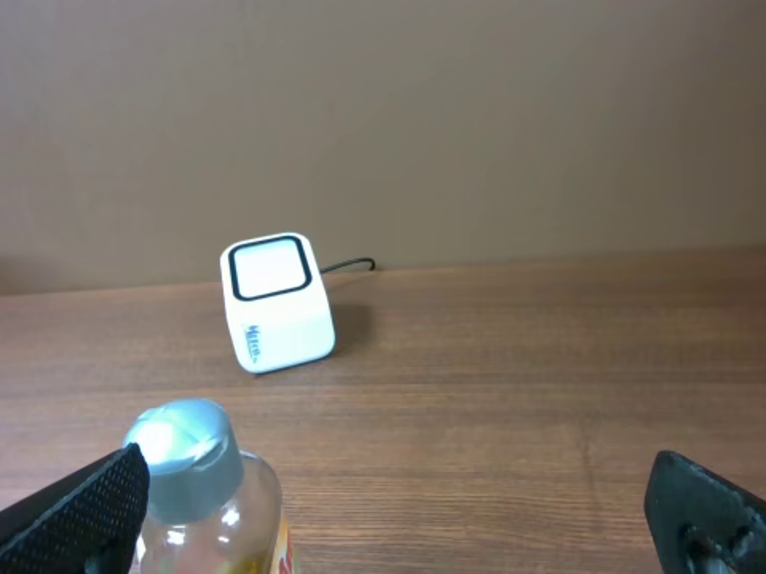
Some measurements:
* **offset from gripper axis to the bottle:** left by 5.5 cm, down by 5.9 cm
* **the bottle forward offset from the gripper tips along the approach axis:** 3.9 cm
